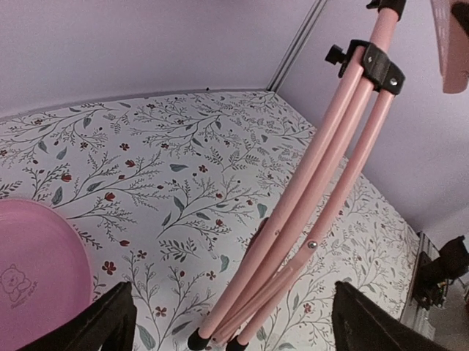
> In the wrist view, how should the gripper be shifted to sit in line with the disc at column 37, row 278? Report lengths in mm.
216 millimeters left, then 104 millimeters down
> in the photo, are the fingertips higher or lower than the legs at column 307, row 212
lower
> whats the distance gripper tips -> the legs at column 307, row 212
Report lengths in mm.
around 103 millimeters
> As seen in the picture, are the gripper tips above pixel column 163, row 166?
no
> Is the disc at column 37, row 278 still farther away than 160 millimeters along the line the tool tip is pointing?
no
